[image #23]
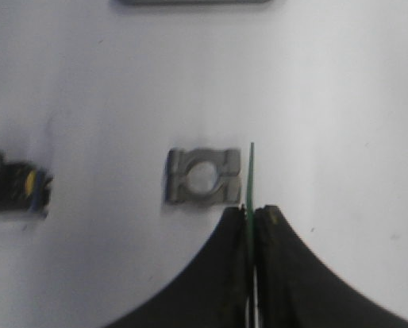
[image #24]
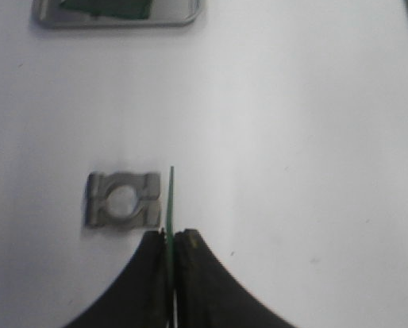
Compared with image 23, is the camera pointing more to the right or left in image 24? right
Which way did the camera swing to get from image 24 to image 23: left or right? left
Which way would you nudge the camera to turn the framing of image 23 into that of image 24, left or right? right
